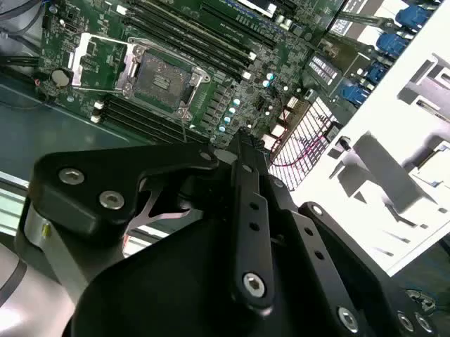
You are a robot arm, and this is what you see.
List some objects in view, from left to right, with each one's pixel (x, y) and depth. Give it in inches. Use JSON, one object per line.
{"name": "black RAM slot", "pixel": [121, 112], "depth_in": 14.2}
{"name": "black RAM slot", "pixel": [141, 14], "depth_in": 11.7}
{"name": "green computer motherboard", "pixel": [145, 70], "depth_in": 13.0}
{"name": "black RAM slot", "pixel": [211, 43], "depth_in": 12.3}
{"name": "black RAM slot", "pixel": [233, 22], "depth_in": 11.9}
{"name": "black RAM slot", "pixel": [245, 49], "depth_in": 12.4}
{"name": "blue connector", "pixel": [356, 94], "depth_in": 8.5}
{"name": "blue connector", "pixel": [375, 72], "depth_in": 8.3}
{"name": "blue connector", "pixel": [393, 45], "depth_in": 7.7}
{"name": "blue connector", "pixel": [413, 17], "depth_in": 7.5}

